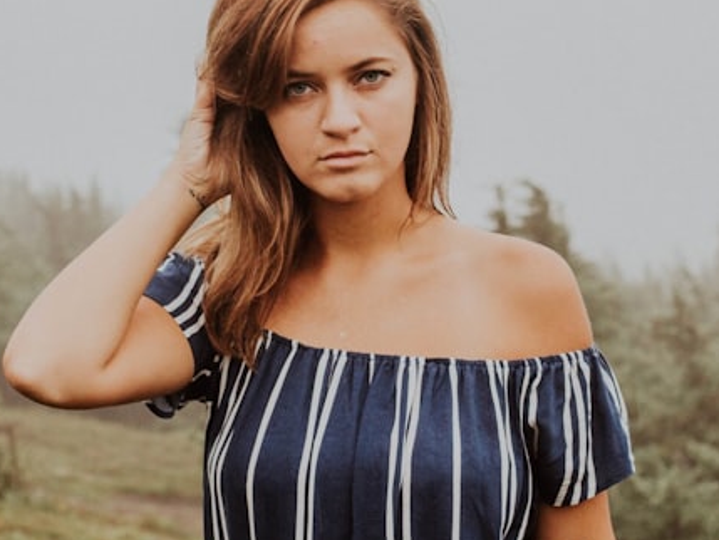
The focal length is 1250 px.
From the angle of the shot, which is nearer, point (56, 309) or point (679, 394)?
point (56, 309)

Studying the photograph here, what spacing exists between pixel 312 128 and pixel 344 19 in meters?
0.14

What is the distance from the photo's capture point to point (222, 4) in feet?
5.22

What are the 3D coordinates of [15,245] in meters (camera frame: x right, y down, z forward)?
(-5.24, -0.37, 18.86)

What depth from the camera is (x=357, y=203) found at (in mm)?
1696

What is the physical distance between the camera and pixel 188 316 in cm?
167

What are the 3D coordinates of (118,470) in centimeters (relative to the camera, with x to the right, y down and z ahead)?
(-249, 206, 1286)

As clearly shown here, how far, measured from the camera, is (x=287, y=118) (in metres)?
1.57

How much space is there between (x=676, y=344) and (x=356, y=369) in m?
10.4

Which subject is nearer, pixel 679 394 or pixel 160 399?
pixel 160 399

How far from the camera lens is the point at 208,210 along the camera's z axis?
5.67 feet

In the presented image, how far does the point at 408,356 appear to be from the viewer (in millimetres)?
1600

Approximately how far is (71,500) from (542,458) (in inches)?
401

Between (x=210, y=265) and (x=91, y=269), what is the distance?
183mm

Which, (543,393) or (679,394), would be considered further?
(679,394)

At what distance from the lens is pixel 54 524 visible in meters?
9.40

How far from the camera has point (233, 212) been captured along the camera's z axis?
66.2 inches

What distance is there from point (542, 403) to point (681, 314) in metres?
10.4

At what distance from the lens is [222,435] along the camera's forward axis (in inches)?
63.7

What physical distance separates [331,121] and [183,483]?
11.4 meters

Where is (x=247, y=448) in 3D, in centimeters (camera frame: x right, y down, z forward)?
(-14, 22, 155)
